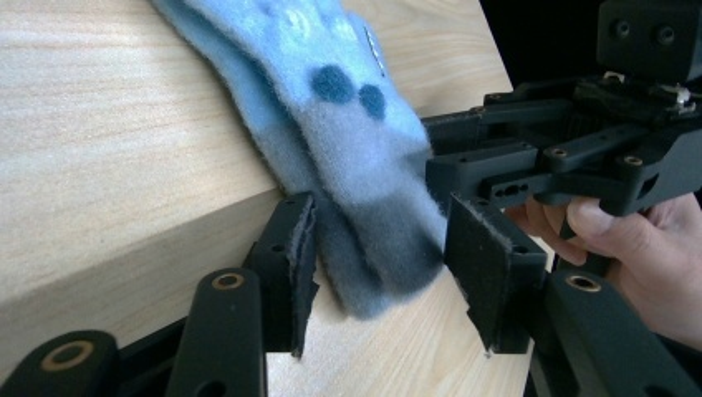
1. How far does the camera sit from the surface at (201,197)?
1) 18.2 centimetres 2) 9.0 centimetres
2) 9.0 centimetres
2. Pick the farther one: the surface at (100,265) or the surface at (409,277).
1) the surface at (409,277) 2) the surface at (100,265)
1) the surface at (409,277)
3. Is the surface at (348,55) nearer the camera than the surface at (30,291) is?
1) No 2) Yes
1) No
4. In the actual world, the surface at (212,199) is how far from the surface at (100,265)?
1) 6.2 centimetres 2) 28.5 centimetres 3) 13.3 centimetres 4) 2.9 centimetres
4) 2.9 centimetres
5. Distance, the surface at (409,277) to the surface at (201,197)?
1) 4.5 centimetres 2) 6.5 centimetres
2) 6.5 centimetres
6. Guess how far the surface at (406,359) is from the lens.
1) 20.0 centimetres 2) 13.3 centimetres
2) 13.3 centimetres
